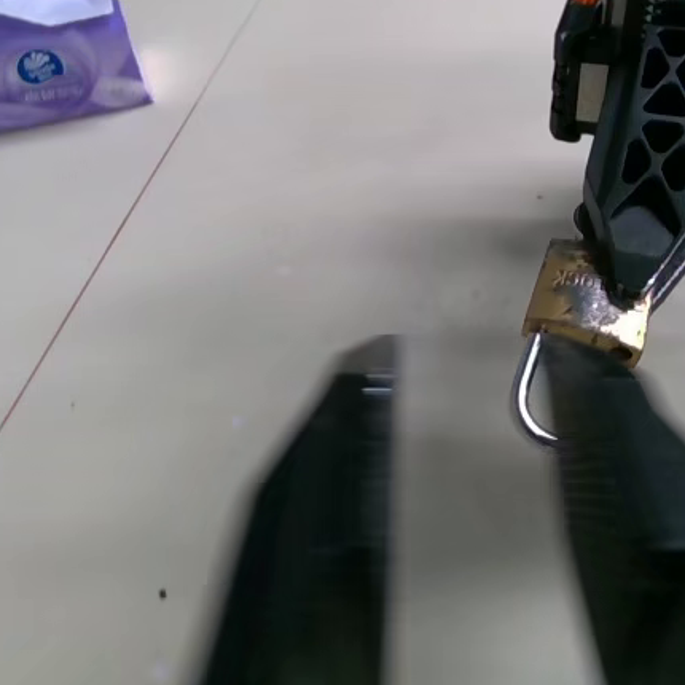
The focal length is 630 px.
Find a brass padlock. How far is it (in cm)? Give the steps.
Location: (572, 305)
Opposite edges: (537, 283), (648, 316)
Size in the image = √((648 - 537)² + (316 - 283)²) = 116 px
Actual size ≈ 2.2 cm
Distance = focal length × actual size / size in the image = 630 × 2.2 / 116 = 11.9 cm
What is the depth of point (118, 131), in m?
0.407
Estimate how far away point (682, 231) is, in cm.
12.7
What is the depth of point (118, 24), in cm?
38.9
